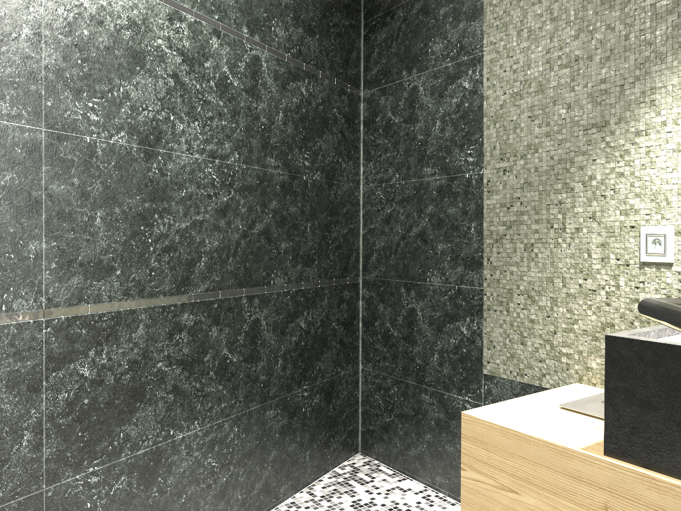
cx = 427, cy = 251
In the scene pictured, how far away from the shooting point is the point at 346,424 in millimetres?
3408

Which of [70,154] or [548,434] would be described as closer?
[548,434]

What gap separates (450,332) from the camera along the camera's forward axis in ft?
9.60

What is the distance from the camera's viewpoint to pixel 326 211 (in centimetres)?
319

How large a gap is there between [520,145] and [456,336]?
0.98 metres

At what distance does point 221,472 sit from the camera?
8.11 feet

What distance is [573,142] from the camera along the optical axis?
2.35 m

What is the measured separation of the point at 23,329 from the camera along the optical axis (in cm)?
172

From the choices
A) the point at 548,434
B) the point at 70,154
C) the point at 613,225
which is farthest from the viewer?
the point at 613,225

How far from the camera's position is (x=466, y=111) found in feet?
9.29

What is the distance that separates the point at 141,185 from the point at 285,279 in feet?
3.02

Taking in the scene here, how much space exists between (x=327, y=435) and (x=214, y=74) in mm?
1962

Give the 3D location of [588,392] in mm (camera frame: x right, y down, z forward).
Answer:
(611, 535, 2203)

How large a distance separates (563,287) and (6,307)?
1.91m

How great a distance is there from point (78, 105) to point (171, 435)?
1233 millimetres

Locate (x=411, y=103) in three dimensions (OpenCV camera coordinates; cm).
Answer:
(-9, -80, 316)

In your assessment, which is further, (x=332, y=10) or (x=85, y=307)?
(x=332, y=10)

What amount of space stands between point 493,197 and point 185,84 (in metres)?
1.38

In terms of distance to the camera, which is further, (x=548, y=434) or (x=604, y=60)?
(x=604, y=60)

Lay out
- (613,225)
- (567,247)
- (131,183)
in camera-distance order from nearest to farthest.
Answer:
(131,183) → (613,225) → (567,247)

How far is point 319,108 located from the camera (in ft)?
10.2

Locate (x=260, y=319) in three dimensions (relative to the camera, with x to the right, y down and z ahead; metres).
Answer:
(-0.78, 0.32, 2.69)

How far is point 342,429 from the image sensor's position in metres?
3.37
